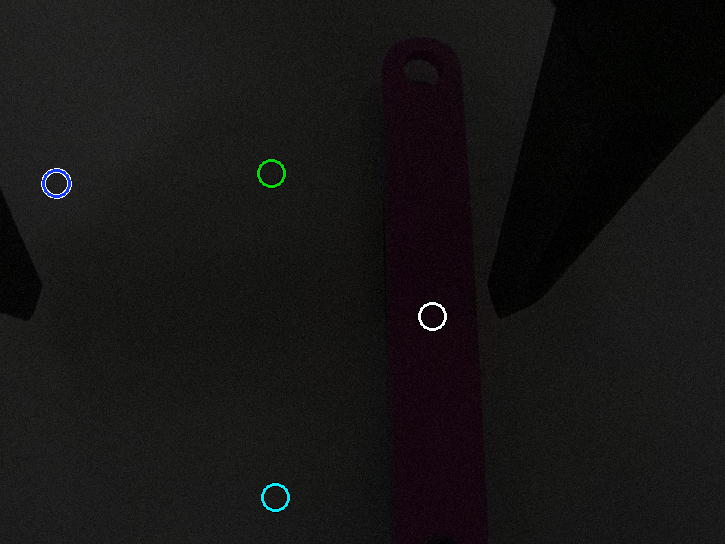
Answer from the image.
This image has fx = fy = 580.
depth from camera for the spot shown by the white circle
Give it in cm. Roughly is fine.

13 cm.

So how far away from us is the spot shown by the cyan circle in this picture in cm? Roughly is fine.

13 cm.

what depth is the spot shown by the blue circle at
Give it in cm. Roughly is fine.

14 cm.

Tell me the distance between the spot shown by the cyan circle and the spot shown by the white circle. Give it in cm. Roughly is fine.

6 cm.

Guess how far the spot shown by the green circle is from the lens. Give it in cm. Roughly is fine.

15 cm.

